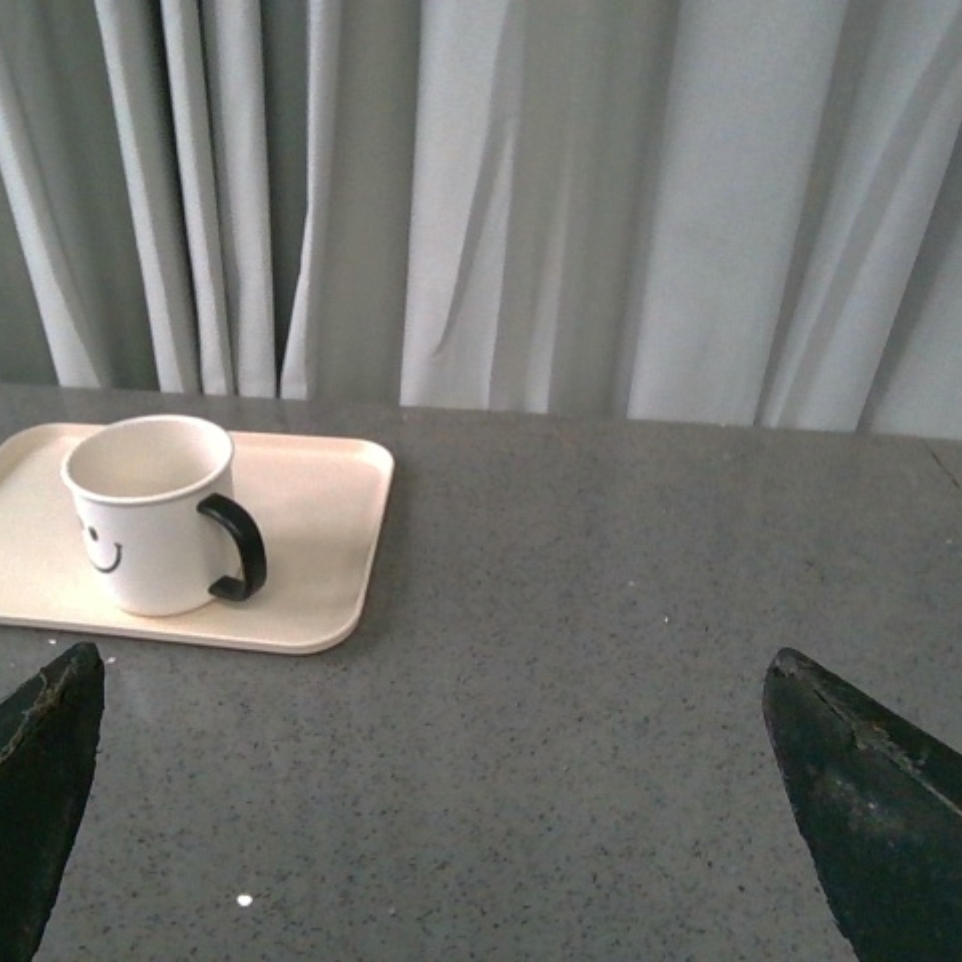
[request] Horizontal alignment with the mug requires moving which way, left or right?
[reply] left
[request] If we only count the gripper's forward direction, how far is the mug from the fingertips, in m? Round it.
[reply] around 0.27 m
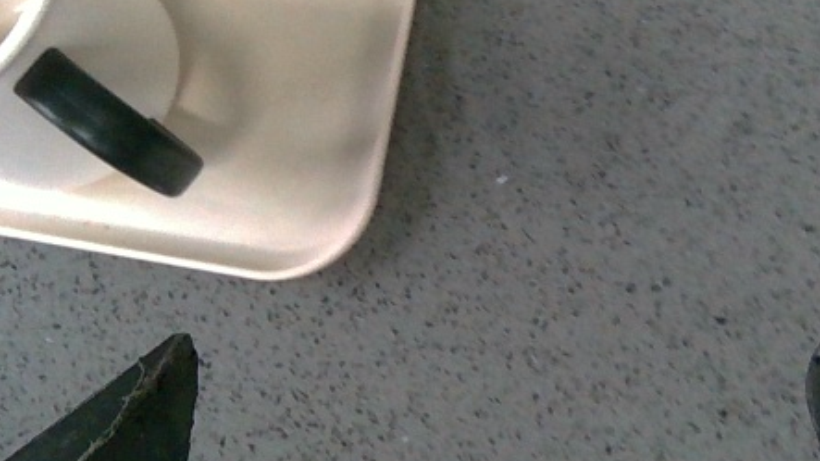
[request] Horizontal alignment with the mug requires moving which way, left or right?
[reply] left
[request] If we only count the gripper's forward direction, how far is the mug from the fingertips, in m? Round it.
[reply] around 0.10 m
